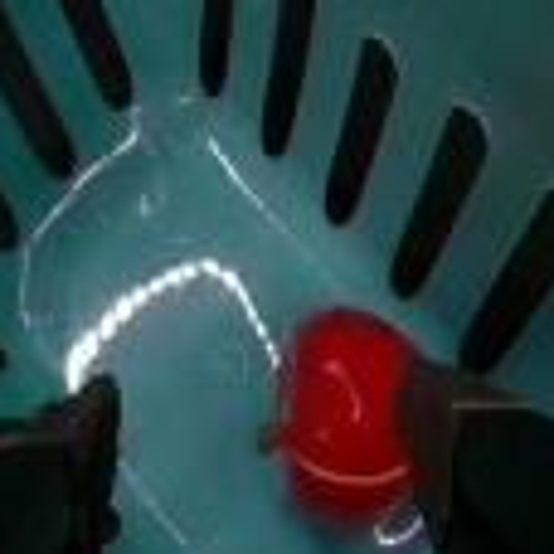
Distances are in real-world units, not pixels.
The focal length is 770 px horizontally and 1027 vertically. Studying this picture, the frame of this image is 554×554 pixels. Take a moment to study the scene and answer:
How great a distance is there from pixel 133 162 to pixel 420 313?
4.80 inches

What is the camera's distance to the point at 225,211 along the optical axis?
305mm

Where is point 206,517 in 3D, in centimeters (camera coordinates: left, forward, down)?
(2.5, 27.1, 6.5)

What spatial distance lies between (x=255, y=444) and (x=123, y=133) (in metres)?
0.109

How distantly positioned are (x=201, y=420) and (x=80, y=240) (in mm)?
75

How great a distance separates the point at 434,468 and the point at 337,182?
0.164 meters

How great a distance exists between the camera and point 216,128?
0.310 m

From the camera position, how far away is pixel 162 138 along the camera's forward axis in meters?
0.311

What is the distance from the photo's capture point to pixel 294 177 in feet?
0.982

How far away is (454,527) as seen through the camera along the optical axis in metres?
0.125

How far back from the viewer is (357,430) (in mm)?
241

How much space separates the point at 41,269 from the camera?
0.977 feet

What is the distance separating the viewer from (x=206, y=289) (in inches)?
11.70

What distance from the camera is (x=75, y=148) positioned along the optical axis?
0.299 metres

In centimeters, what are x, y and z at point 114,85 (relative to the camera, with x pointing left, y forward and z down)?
(6.5, 30.0, -5.7)

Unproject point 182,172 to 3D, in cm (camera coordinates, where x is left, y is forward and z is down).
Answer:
(3.9, 31.0, -3.2)
